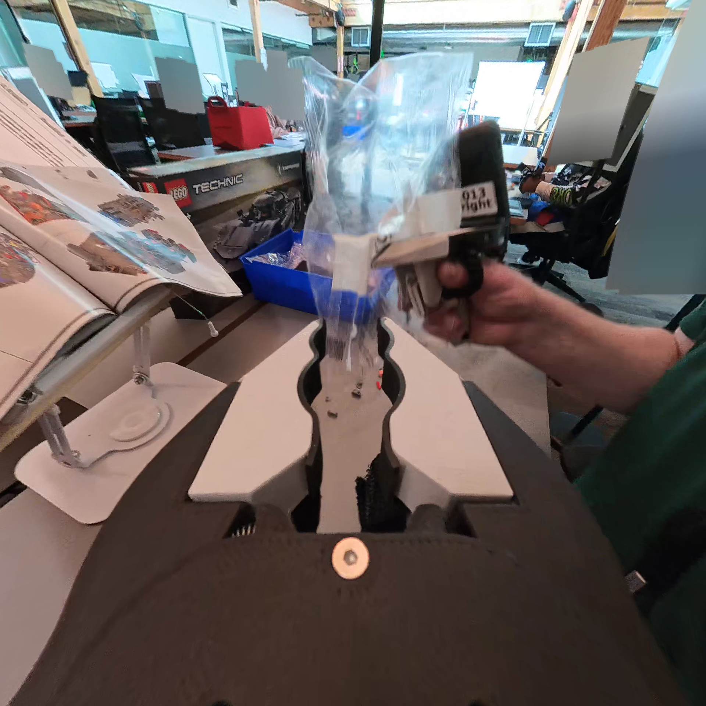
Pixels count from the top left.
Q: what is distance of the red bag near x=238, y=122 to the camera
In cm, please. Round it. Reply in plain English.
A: 224 cm.
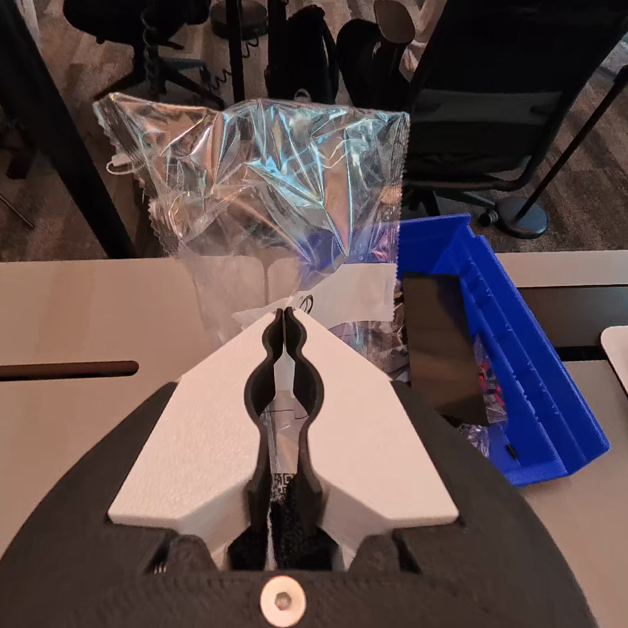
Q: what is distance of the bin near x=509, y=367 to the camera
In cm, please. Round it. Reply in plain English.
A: 41 cm.
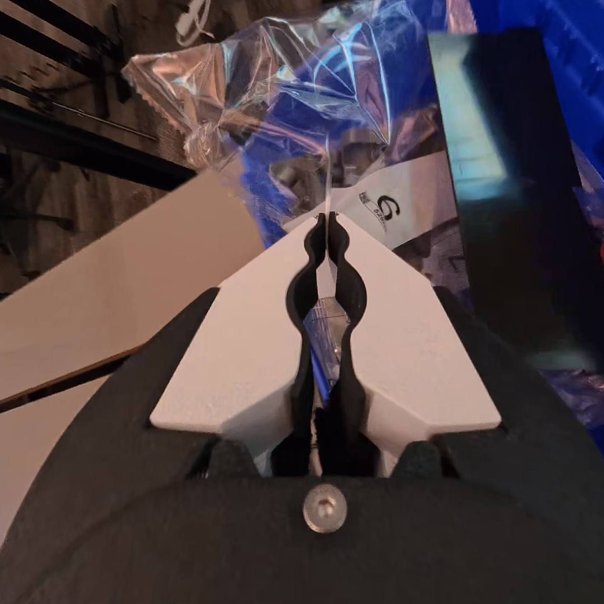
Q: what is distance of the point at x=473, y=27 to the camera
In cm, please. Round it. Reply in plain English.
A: 17 cm.
